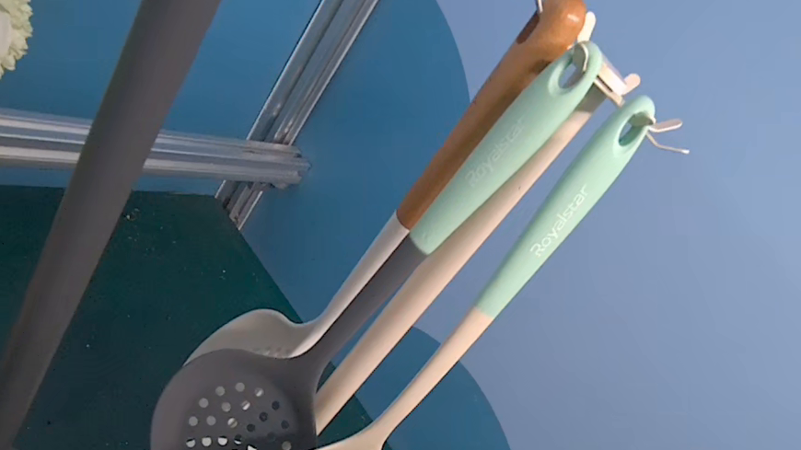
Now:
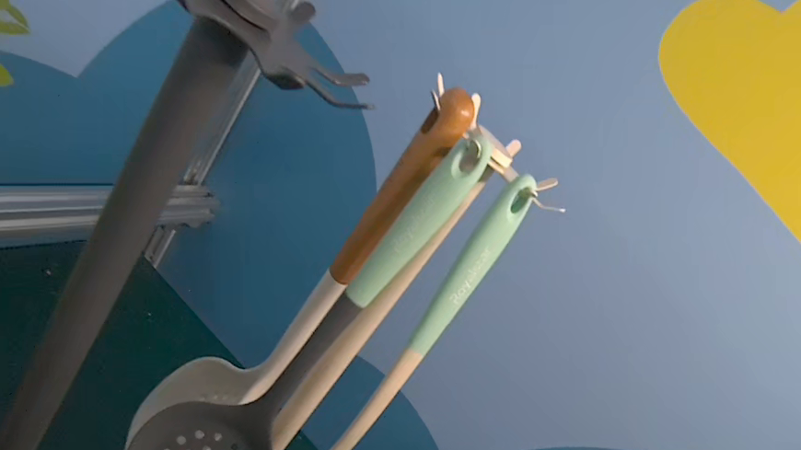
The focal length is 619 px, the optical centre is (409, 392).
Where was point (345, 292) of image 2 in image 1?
[409, 236]
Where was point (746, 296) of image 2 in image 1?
out of view
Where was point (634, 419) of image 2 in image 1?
[740, 442]
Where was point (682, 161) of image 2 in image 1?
out of view
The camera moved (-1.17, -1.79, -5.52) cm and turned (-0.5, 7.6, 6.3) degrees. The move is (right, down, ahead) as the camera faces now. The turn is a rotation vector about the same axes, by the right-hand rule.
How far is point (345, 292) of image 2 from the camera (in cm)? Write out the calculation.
Match in image 1: (409, 236)
Lens distortion: small, but non-square pixels can throw off triangulation
Depth by eye ≈ 35.5 cm
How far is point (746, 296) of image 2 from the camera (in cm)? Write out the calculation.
Match in image 1: out of view, so can't triangulate
Depth by eye ≈ 57.1 cm
